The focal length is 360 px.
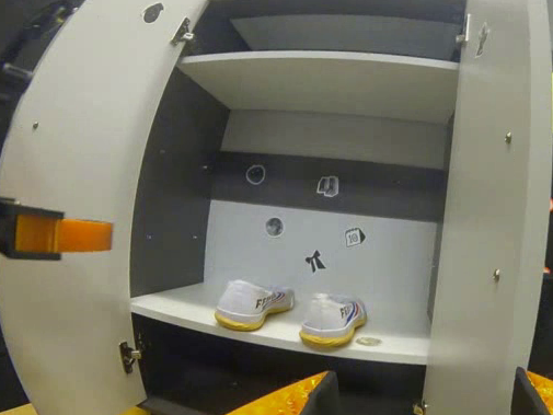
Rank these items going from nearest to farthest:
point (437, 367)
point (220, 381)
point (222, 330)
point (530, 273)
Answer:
point (530, 273) → point (437, 367) → point (222, 330) → point (220, 381)

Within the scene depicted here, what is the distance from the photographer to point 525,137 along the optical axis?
15.2 cm

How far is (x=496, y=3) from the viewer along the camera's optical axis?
9.38 inches

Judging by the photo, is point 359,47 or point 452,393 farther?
point 359,47

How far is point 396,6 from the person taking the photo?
499mm

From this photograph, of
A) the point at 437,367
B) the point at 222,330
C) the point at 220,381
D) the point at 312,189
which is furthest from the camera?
the point at 312,189

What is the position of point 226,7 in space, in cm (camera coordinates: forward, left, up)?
(59.7, 15.3, 43.9)

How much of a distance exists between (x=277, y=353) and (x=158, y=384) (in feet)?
0.88

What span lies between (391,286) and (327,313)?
1.012ft

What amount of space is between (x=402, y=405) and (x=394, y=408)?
19 millimetres

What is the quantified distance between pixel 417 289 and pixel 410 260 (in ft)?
0.23

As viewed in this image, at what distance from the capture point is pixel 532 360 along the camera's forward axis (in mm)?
745

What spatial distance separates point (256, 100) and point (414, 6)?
0.37 metres

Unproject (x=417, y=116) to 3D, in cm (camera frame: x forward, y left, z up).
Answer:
(64.5, -27.0, 21.4)

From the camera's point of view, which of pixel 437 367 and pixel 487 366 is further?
pixel 437 367

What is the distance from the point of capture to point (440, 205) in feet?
2.10

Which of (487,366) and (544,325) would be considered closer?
(487,366)

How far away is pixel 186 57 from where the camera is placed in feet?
1.86

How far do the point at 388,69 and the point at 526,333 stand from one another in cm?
47.1

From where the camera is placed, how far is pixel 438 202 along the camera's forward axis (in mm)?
643

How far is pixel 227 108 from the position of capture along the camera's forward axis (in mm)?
795

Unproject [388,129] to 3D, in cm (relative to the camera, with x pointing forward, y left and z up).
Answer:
(69.1, -22.3, 18.7)

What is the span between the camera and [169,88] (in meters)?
0.57
